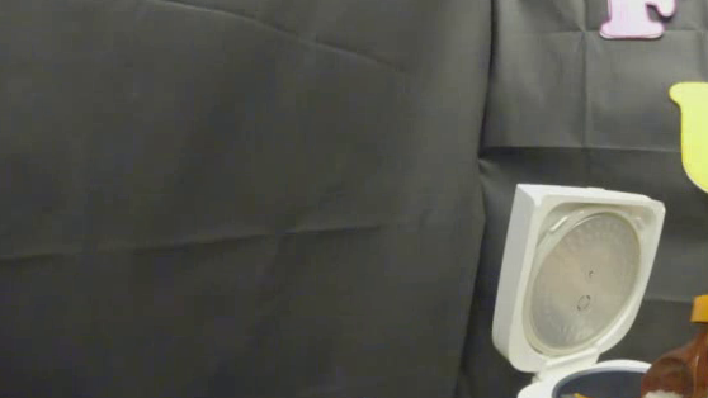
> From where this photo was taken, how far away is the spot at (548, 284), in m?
Roughly 0.425m from the viewpoint.
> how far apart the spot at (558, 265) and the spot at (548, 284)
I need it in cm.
The distance is about 2.9cm.
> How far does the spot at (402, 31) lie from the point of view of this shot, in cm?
I'd say 91.2cm.
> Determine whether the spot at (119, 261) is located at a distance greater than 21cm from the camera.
yes
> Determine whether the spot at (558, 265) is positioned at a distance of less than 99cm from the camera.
yes
